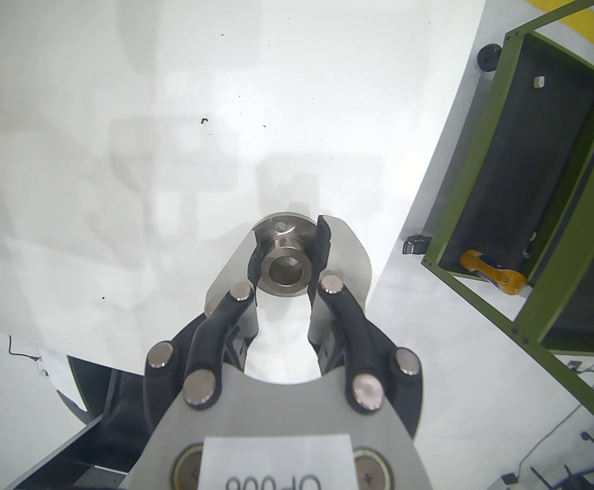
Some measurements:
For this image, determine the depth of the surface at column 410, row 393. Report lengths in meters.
0.060 meters
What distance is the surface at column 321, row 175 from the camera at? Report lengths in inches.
5.0 inches
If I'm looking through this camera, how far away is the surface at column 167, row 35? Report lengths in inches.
4.2 inches
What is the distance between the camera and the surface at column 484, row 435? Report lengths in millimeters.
1175 millimeters
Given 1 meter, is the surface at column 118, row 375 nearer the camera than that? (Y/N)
Y
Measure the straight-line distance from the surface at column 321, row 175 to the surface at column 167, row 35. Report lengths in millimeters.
107 millimeters
